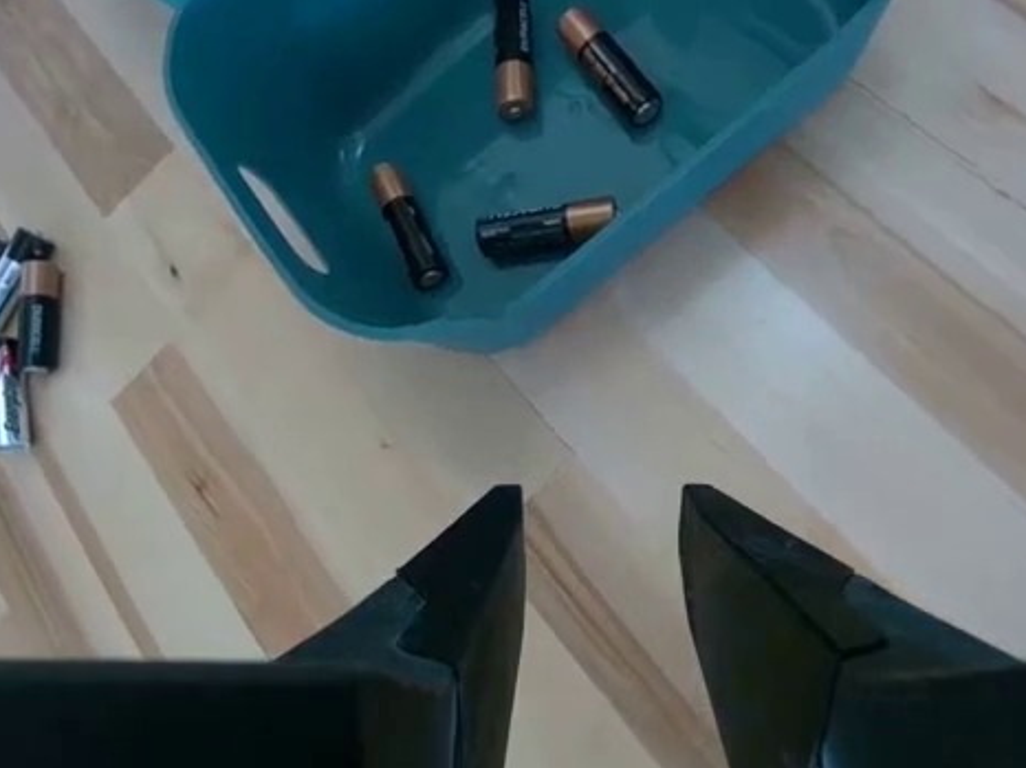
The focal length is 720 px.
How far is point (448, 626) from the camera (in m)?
0.065
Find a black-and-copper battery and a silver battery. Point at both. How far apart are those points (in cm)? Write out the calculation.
Black-and-copper battery: pixel (428, 271), depth ~ 25.4 cm
Silver battery: pixel (7, 414), depth ~ 30.3 cm
Gap in the image plane ~ 19.4 cm
Depth gap = 30.3 - 25.4 = 4.9 cm
Straight-line distance = sqrt(gap in the image plane**2 + depth gap**2) = sqrt(19.4**2 + 4.9**2) = 20.0 cm
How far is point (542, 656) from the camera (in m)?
0.232
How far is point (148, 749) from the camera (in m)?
0.035
